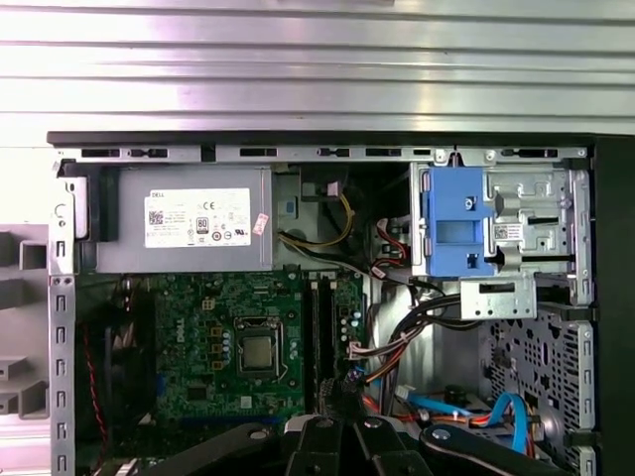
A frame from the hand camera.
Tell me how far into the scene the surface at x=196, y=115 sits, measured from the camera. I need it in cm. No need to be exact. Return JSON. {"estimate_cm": 45}
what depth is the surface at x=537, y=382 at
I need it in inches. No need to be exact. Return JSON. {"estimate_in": 15}
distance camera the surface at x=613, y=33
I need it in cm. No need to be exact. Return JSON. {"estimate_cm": 47}
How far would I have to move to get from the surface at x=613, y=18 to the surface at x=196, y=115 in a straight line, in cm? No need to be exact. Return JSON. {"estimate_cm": 51}
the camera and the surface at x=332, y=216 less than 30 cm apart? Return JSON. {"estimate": false}
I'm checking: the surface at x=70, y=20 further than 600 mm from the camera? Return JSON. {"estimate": false}
